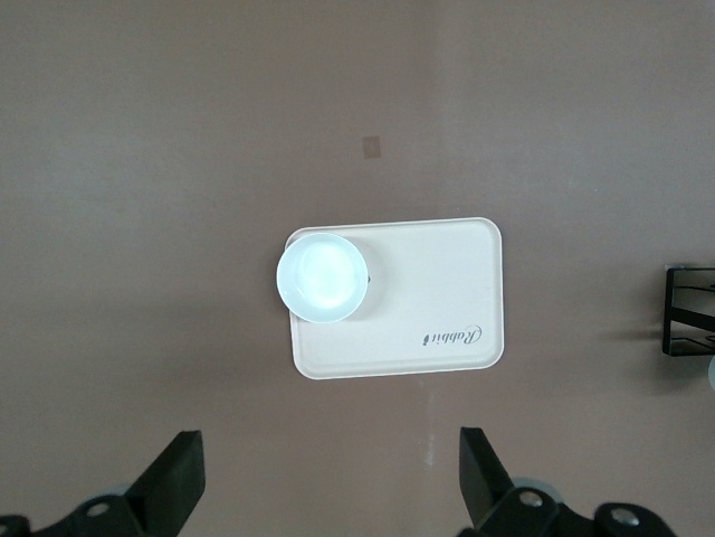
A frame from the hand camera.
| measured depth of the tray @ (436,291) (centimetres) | 62.5 |
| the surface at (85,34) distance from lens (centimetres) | 58.0 |
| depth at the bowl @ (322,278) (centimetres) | 60.4 |
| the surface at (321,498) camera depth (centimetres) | 65.8 |
